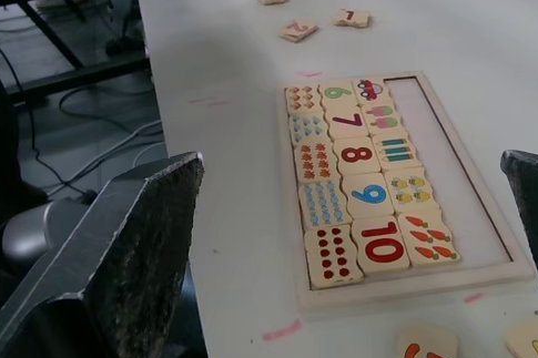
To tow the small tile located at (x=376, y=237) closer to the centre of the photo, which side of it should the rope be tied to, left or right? left
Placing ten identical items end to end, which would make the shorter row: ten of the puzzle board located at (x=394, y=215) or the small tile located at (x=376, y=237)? the small tile
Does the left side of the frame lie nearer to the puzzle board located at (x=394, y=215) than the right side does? no
